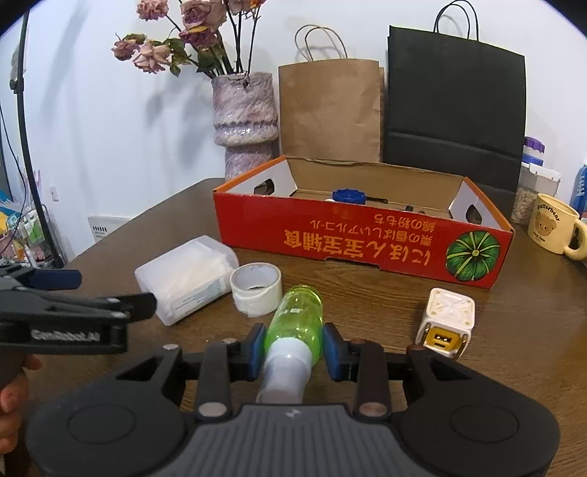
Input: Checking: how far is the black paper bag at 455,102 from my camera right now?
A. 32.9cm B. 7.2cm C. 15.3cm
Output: A
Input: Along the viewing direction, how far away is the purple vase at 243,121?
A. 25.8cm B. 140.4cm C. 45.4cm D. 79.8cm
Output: C
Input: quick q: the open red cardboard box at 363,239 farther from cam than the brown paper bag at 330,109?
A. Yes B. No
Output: B
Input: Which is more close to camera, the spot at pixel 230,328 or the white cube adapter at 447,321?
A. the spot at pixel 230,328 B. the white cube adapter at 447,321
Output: B
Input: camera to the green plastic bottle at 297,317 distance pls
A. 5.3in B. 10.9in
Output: A
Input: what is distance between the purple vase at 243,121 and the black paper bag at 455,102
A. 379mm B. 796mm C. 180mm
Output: A
